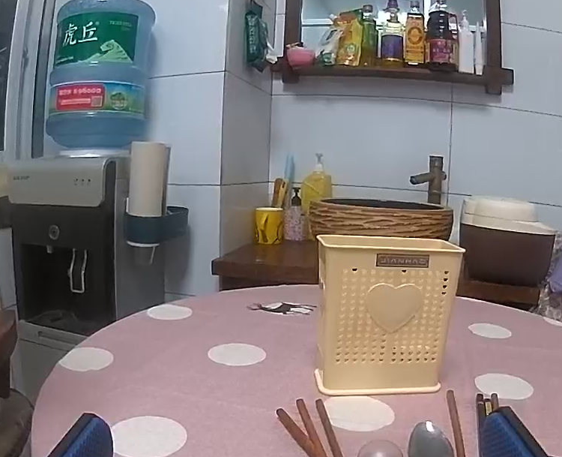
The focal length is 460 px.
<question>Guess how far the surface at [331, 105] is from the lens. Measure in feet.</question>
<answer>4.8</answer>
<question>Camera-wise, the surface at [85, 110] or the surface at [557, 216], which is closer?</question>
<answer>surface at [85, 110]</answer>
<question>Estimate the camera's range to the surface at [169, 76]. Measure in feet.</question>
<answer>3.9</answer>
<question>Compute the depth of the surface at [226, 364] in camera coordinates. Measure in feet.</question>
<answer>1.7</answer>
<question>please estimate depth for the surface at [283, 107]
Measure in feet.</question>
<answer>5.0</answer>
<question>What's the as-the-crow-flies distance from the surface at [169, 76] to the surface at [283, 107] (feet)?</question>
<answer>1.5</answer>
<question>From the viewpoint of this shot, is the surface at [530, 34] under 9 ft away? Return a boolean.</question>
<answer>true</answer>
